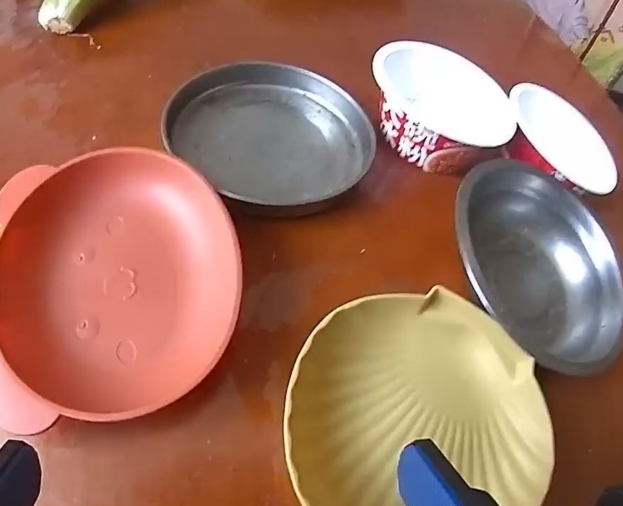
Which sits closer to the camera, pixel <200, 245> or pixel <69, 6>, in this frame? pixel <200, 245>
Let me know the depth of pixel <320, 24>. 38.9 cm
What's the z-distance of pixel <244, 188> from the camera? 26.5 cm
